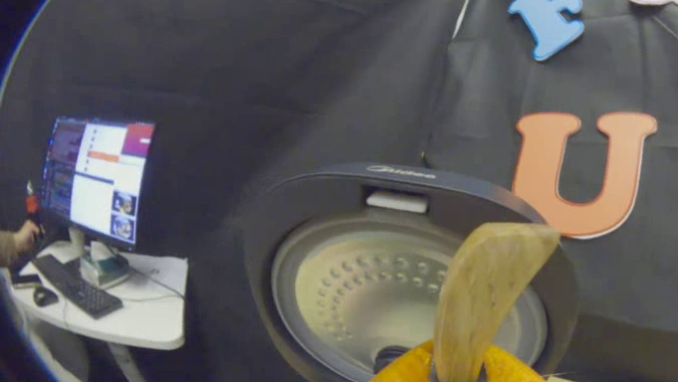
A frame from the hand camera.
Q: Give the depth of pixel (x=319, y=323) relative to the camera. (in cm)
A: The depth is 21.2 centimetres.
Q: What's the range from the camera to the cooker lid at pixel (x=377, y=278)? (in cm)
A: Depth: 18.0 centimetres.
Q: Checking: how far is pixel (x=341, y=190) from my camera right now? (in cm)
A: Looks like 14.8 centimetres.
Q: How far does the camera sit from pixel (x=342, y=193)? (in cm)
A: The depth is 14.8 centimetres.
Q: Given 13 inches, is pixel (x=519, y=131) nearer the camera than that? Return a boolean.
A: false
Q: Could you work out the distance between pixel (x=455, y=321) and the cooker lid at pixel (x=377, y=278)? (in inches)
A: Approximately 3.7 inches.
